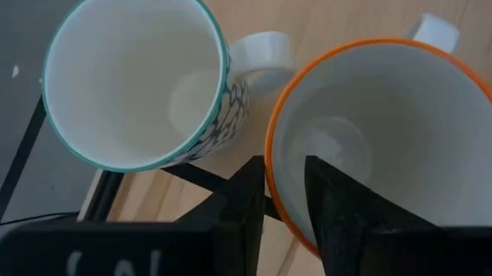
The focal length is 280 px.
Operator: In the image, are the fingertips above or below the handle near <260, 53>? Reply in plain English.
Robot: In the image, the fingertips are below the handle near <260, 53>.
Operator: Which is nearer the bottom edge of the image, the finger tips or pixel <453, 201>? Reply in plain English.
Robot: Pixel <453, 201> is nearer the bottom of the image than the finger tips.
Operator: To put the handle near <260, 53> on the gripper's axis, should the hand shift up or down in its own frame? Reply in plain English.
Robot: For pointing at the handle near <260, 53>, the required vertical shift in gripper coordinates is up.
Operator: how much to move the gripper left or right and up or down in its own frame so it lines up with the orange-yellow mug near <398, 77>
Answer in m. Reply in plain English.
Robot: Move the gripper 0.045 m to the right and 0.033 m up.
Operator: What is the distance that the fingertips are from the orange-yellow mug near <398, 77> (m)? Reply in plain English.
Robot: It measures 0.059 m.
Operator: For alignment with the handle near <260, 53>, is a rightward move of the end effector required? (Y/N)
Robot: N.
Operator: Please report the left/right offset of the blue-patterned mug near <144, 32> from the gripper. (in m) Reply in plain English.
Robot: Should be 0.066 m to the left.
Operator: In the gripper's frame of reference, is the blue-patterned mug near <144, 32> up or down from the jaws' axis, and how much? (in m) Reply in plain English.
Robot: You'd move 0.050 m up.
